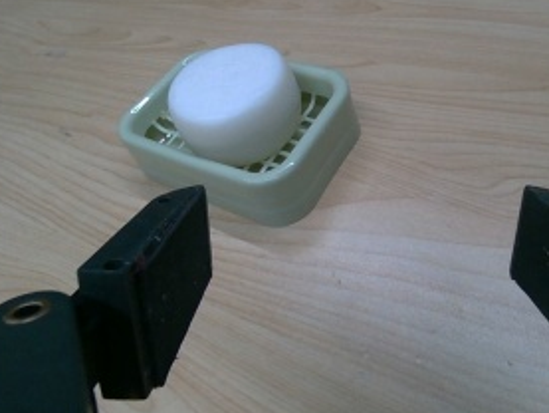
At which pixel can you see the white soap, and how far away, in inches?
<234, 100>, 8 inches

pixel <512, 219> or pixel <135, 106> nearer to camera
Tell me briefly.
That would be pixel <512, 219>.

